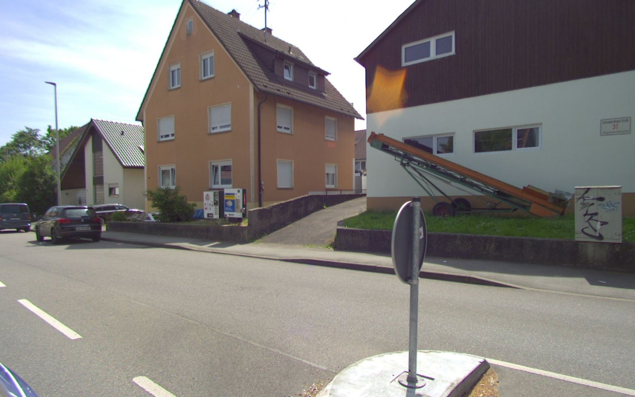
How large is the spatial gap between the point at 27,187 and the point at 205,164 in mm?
30784

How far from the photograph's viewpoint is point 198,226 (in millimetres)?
15105

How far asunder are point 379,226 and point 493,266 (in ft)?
10.7

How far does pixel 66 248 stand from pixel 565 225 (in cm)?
1661

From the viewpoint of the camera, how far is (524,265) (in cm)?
752

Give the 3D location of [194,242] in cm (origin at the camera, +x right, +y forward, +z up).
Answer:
(-467, 1440, -162)

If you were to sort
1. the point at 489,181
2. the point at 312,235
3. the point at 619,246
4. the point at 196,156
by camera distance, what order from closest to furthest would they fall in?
the point at 619,246
the point at 489,181
the point at 312,235
the point at 196,156

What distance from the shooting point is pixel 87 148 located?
1289 inches

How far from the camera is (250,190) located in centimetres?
1802

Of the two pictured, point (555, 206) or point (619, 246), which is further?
point (555, 206)

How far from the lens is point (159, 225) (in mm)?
17190

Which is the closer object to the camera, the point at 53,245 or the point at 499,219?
the point at 499,219

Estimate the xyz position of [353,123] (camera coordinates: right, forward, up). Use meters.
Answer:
(2.42, 25.12, 4.85)

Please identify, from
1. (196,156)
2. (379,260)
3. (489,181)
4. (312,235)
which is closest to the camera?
(379,260)

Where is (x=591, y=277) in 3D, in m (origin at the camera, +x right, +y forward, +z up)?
(4.79, 6.59, -1.34)

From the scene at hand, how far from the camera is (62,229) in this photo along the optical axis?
15.8 metres

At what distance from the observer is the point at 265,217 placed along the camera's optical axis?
45.6 ft

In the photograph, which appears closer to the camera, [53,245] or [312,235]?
[312,235]

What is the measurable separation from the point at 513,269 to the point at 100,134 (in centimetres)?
3165

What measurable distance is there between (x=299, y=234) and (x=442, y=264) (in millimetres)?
6185

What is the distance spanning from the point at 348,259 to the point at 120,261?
6457 millimetres

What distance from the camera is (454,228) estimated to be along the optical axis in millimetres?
9056

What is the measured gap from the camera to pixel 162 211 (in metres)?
18.6
